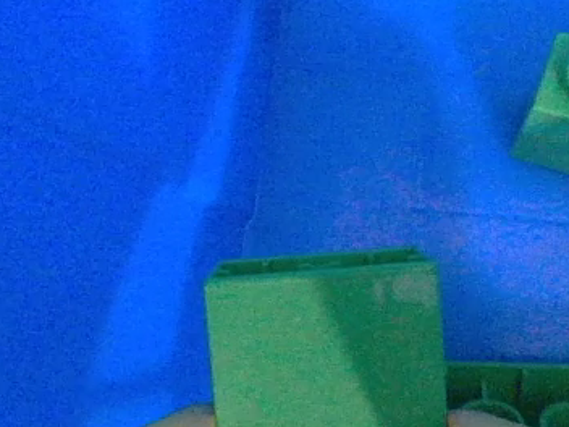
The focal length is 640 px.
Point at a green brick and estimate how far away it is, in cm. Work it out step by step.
Position in the image: (328, 361)
Opposite edges: (218, 412), (445, 394)
Apparent size = √((445 - 218)² + (412 - 394)²) = 228 px
True size ≈ 3.0 cm
Depth = focal length · true size / apparent size = 640 · 3.0 / 228 = 8.4 cm
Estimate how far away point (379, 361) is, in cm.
8.4
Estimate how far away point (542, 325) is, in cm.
14.3
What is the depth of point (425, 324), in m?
0.084
